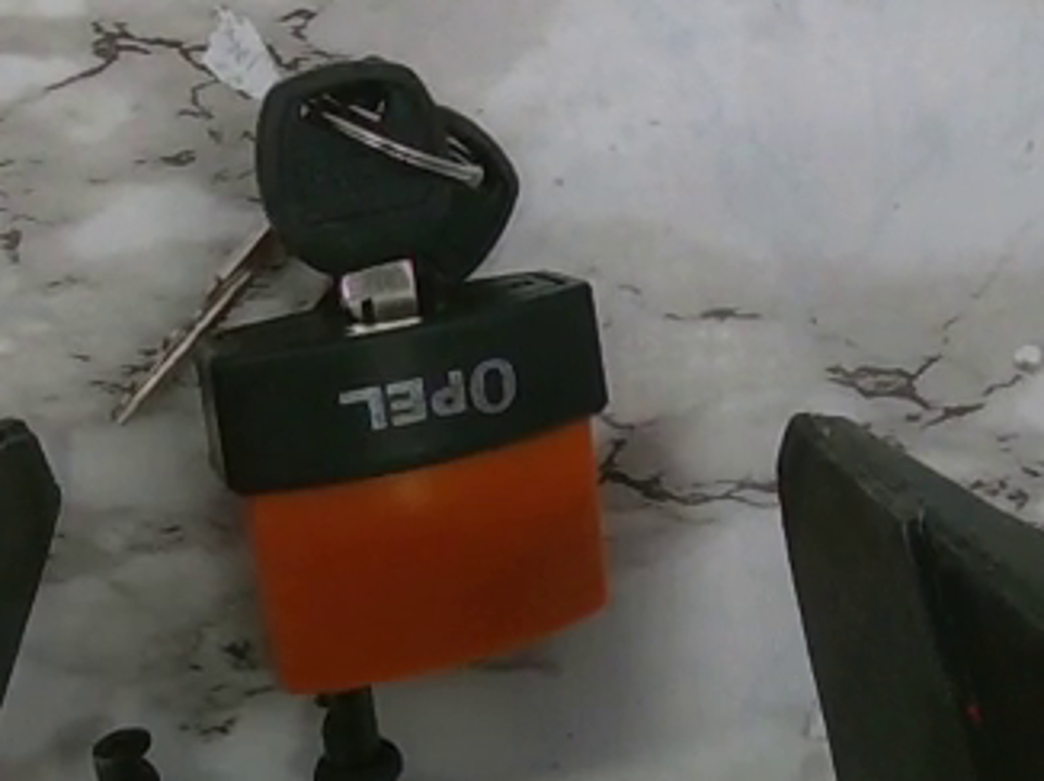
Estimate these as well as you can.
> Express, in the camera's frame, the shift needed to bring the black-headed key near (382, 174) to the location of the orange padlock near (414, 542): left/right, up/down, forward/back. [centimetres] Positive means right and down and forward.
(0, 4, 0)
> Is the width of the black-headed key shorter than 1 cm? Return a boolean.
False
